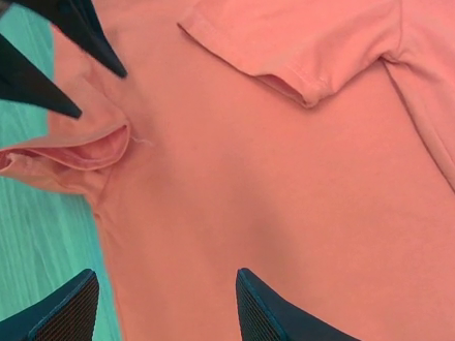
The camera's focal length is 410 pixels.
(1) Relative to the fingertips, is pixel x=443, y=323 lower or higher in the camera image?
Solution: lower
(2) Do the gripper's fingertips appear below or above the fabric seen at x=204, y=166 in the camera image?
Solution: below
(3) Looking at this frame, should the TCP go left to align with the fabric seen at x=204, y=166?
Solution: no
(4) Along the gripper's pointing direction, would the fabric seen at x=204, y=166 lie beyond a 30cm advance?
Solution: no
